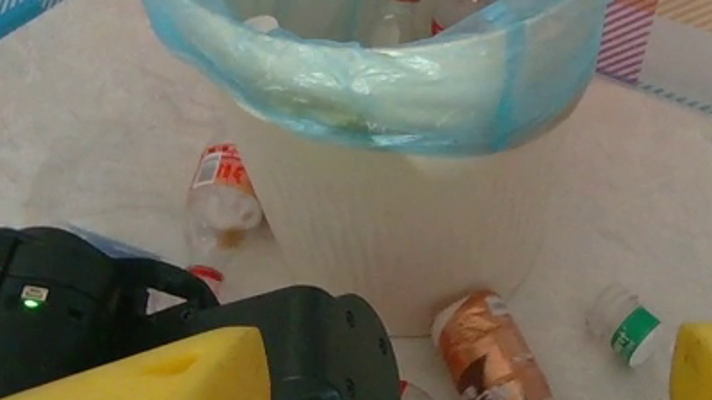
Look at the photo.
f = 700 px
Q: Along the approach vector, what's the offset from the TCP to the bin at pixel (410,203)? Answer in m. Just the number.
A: 0.257
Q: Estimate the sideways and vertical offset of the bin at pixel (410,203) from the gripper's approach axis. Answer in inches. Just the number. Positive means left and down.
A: +1.1, +6.0
